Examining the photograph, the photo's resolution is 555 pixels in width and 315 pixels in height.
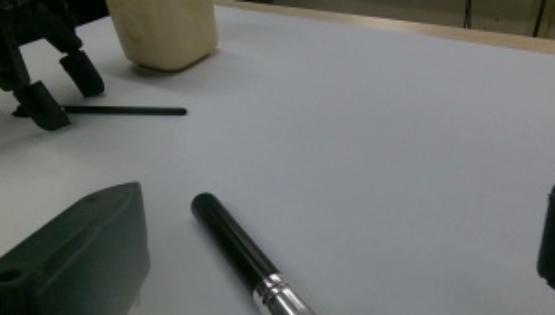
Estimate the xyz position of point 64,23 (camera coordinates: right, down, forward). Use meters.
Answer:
(-0.181, -0.114, 0.358)

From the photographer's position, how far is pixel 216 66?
1.395 feet

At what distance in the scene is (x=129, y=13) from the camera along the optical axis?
1.297 ft

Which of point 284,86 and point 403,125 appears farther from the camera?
point 284,86

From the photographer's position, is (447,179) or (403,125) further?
(403,125)

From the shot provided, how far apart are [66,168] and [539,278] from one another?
0.300 meters

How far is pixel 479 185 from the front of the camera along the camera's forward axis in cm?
23.2

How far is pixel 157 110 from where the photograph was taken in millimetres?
351

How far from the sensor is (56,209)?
26.0cm

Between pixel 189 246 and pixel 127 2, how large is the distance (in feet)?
0.885

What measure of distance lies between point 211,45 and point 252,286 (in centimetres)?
32.2

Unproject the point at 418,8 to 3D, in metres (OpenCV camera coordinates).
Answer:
(0.516, -0.546, 1.461)

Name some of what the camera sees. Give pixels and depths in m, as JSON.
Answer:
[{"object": "thicker brush", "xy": [270, 282], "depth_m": 0.174}]

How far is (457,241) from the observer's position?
0.200 m

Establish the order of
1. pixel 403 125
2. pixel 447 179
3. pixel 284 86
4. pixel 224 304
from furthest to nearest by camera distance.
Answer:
1. pixel 284 86
2. pixel 403 125
3. pixel 447 179
4. pixel 224 304

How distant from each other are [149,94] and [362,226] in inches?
10.02

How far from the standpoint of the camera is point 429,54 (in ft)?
1.287

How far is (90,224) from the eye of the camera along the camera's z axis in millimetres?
71
